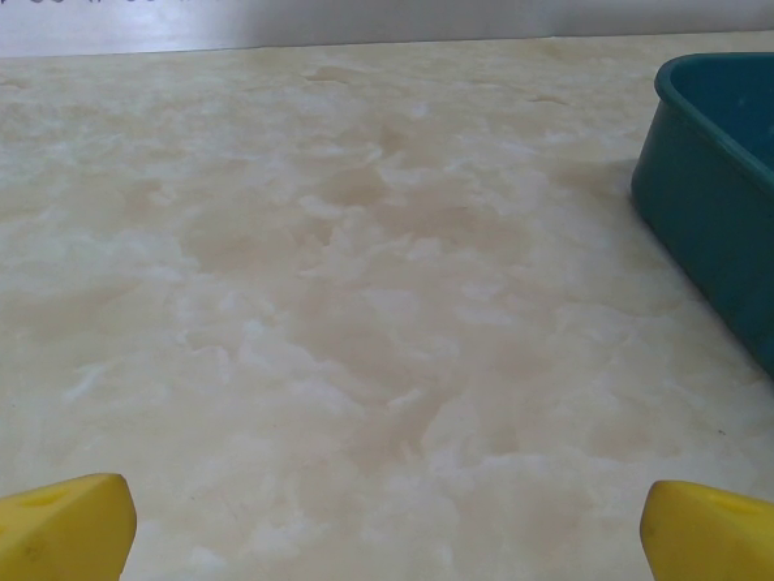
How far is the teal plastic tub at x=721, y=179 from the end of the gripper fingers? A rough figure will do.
The teal plastic tub at x=721, y=179 is 0.19 meters away.
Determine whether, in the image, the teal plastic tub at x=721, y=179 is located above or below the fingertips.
The teal plastic tub at x=721, y=179 appears above the fingertips in the image.
